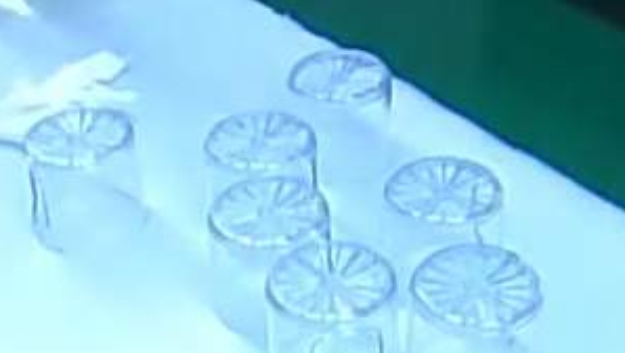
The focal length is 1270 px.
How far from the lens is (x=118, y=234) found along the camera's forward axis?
2.194 feet

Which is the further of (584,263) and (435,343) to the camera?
(584,263)

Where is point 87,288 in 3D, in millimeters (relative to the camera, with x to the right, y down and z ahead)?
(-116, 58, 656)

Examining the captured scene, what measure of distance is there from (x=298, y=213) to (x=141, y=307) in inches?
4.02

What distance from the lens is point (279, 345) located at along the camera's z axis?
0.578 m

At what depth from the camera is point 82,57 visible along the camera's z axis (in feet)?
2.672

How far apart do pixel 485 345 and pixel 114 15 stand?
0.416 meters

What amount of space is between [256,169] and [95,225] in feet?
0.356

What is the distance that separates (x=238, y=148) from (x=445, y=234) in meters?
0.122

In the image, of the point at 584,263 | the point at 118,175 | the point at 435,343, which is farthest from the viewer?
the point at 118,175

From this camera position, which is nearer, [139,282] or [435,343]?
[435,343]

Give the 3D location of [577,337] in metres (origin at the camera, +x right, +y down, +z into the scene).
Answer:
(0.127, 0.077, 0.605)

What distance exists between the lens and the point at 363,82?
717mm

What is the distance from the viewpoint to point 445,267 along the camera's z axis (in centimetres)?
55.4

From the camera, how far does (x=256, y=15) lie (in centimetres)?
90.2

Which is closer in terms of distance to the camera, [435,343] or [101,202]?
[435,343]

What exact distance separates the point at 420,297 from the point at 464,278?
2.1 centimetres

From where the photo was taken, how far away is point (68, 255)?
666mm

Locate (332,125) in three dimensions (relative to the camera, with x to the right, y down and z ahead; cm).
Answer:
(1.1, -2.9, 70.7)

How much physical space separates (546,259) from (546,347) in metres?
0.046

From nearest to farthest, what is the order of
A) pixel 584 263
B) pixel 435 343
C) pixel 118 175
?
pixel 435 343 → pixel 584 263 → pixel 118 175

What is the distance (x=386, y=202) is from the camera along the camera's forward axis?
60.1 centimetres

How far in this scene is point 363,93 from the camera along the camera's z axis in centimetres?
70.9
